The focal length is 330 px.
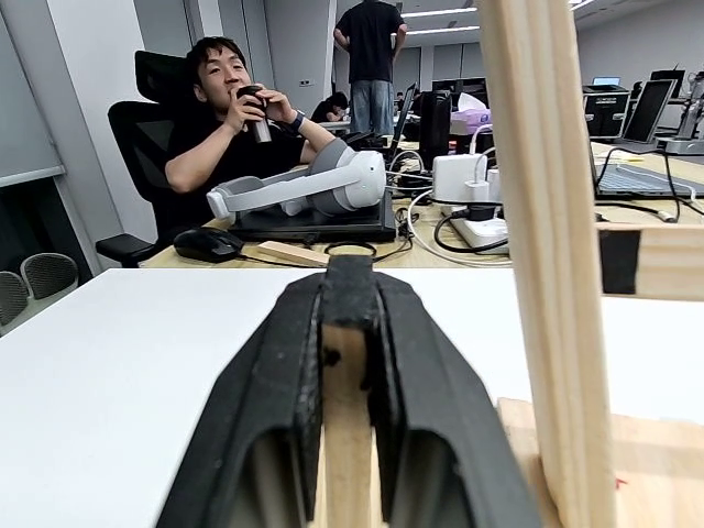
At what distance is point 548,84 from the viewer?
0.08 metres

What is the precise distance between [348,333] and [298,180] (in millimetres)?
440

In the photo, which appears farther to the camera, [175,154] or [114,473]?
[175,154]

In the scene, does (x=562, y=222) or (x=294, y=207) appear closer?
(x=562, y=222)

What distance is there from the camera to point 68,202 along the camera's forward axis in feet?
4.21

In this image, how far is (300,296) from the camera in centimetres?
8.1

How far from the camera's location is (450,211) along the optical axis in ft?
1.79

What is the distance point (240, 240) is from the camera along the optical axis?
461 millimetres

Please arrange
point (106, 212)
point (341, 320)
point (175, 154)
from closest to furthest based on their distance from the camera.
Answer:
point (341, 320) < point (175, 154) < point (106, 212)

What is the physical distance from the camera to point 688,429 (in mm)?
151

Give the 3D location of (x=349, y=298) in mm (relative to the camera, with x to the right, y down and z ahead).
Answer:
(0, 6, 76)

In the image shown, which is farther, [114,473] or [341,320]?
[114,473]

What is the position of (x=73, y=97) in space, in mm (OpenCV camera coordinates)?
(-908, -575, 1086)

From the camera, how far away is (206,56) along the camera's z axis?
0.96 meters

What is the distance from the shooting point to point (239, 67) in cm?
100.6

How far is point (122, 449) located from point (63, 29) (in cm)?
140.6

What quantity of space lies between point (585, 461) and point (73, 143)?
62.14 inches

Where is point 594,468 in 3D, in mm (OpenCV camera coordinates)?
(79, 63, 107)

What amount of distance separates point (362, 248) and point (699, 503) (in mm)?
370

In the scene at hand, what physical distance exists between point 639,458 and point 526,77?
0.534ft

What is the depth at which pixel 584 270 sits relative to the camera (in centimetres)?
9.0

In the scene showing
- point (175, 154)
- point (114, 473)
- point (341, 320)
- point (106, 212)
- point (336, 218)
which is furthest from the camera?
point (106, 212)

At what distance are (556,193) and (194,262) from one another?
1.464 feet
